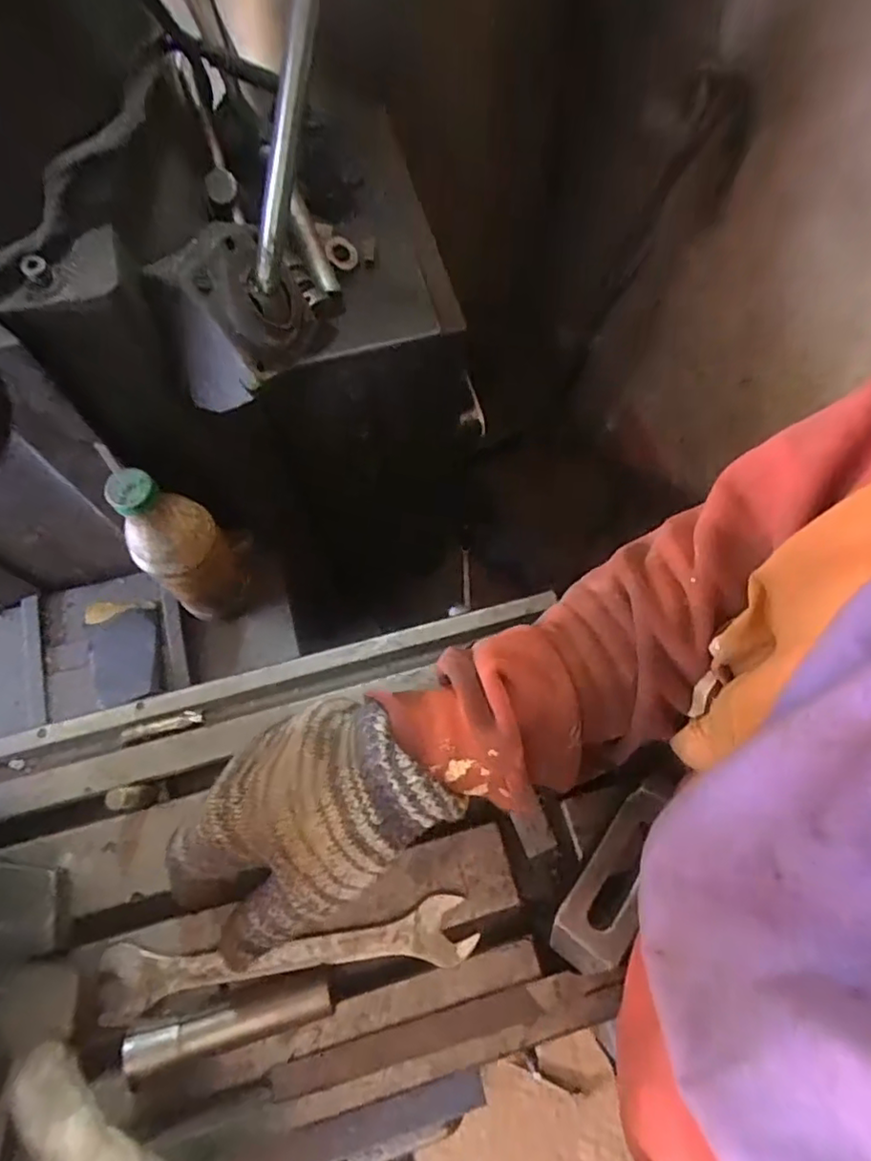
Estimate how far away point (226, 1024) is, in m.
0.324
